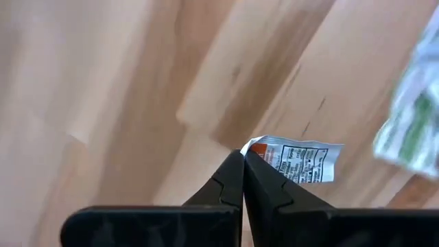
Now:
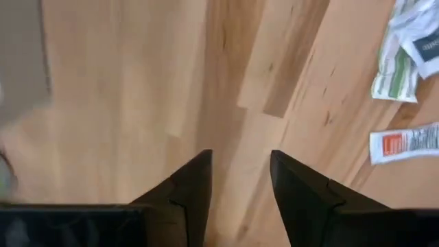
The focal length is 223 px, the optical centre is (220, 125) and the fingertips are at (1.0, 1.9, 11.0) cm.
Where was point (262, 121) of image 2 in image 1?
[208, 150]
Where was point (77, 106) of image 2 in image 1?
out of view
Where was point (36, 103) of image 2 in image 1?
out of view
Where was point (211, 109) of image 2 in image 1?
[140, 112]
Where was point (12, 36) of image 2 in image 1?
out of view
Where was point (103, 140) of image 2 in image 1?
out of view
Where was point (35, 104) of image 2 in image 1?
out of view
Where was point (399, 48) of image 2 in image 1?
[422, 91]
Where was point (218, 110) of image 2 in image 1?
[149, 116]
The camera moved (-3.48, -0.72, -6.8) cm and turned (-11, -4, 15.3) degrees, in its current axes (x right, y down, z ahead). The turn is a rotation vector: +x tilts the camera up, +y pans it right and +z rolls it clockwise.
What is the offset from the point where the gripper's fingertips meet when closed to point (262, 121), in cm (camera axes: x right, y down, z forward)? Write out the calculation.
Match in image 1: (208, 150)
Lens distortion: small
Corrected for the turn = (208, 150) rotated by (11, 4, -15.3) degrees = (225, 108)
Shift in x = 225 - 262 = -37 px
Pixels from centre = 225 - 220 = 5 px
Depth = (focal length · move right - pixels from centre · move ahead) / shift = (223 · (-3.48) - 5 · (-6.8)) / (-37) = (-776.04 - (-34)) / (-37) = -742.04 / (-37) = 20.1 cm
Right of the camera = (x - centre x) · depth / focal length = (262 - 220) · 20.1 / 223 = 3.8 cm
Down from the camera = (y - centre y) · depth / focal length = (121 - 125) · 20.1 / 223 = -0.4 cm
Offset = (right, down, depth) - fingertips = (3.8, -0.4, 20.1) - (1.0, 1.9, 11.0) = (2.8, -2.3, 9.1) cm
Between the fingers? no
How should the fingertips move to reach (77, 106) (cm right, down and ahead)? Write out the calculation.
Match in image 1: out of view, so can't triangulate
Depth by eye ≈ 21.6 cm
Right of the camera ≈ -14.0 cm
Down from the camera ≈ -1.8 cm
Offset = (right, down, depth) - fingertips = (-14.0, -1.8, 21.6) - (1.0, 1.9, 11.0) = (-15.0, -3.7, 10.6) cm
Between the fingers? no
